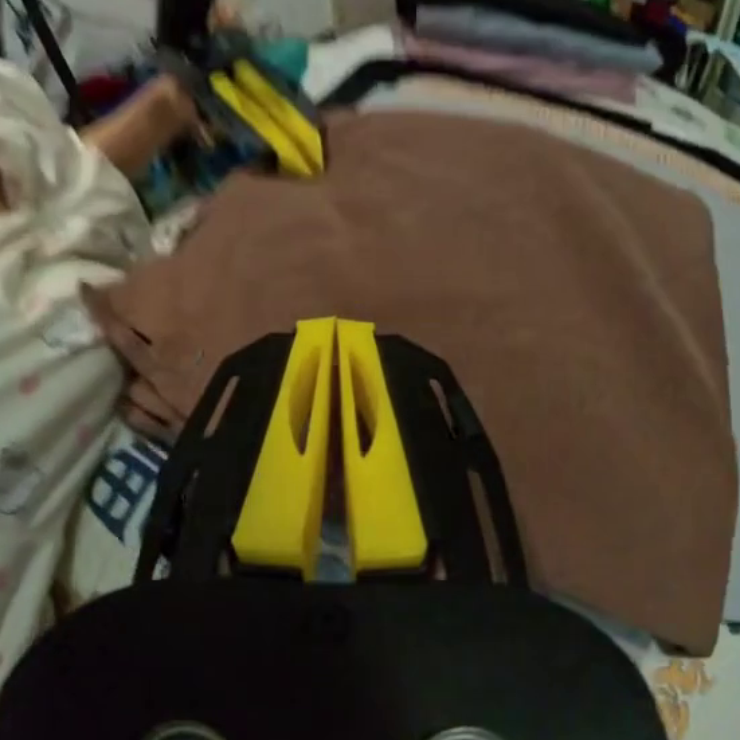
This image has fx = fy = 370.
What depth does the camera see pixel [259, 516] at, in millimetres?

About 66 millimetres.

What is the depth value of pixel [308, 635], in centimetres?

Its depth is about 4.5 centimetres.

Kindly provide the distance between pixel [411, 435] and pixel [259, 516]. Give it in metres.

My estimate is 0.037 metres.

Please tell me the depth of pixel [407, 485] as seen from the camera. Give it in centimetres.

Approximately 7.5 centimetres.

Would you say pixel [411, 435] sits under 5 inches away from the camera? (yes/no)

Yes.

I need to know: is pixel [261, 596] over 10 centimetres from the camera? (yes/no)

No.

